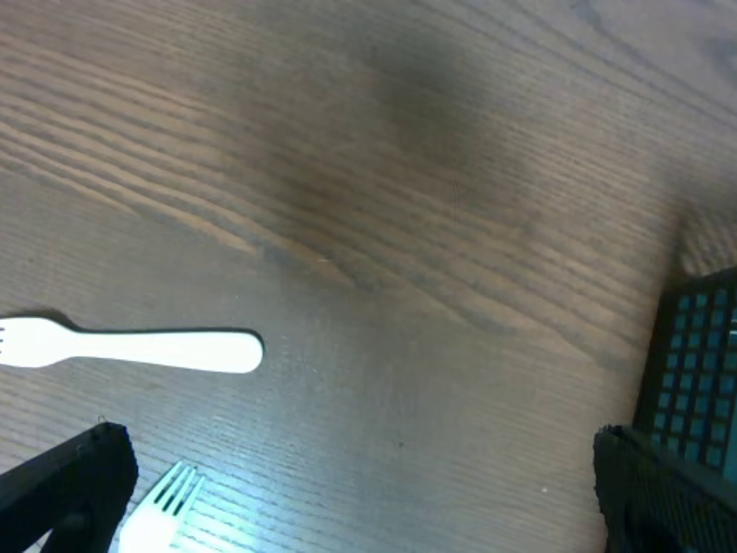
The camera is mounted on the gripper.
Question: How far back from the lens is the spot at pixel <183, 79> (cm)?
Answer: 30.7 centimetres

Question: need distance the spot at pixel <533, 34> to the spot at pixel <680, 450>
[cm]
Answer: 27.9 centimetres

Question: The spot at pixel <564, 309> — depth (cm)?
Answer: 32.2 centimetres

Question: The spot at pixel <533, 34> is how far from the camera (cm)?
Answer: 34.7 centimetres

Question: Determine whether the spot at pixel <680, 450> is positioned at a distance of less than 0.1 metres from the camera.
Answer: nope

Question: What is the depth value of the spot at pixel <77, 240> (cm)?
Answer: 28.4 centimetres

